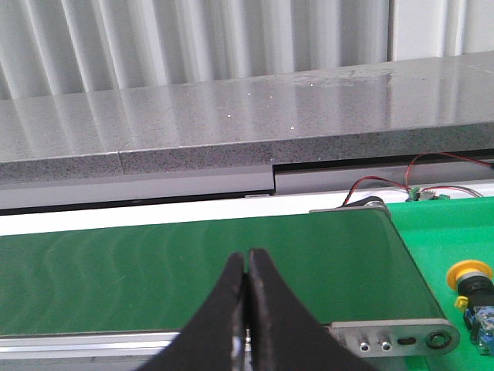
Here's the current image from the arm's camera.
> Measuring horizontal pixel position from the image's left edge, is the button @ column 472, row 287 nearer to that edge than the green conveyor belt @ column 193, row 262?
no
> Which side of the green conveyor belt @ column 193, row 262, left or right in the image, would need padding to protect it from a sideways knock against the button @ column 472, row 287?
right
